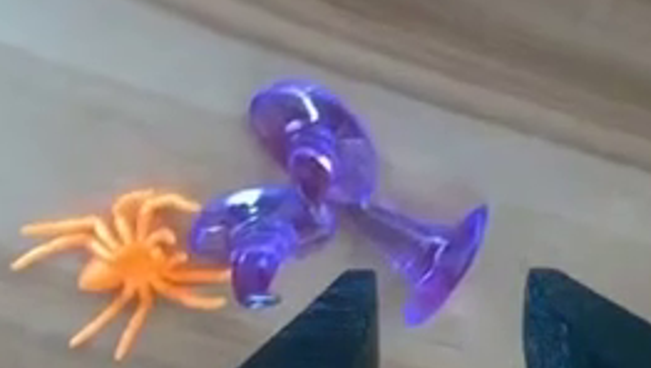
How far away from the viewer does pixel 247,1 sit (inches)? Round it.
5 in.
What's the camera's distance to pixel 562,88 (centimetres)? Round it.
13 cm.
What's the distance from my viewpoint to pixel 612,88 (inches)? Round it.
5 in.
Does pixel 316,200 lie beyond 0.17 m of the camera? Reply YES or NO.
NO.
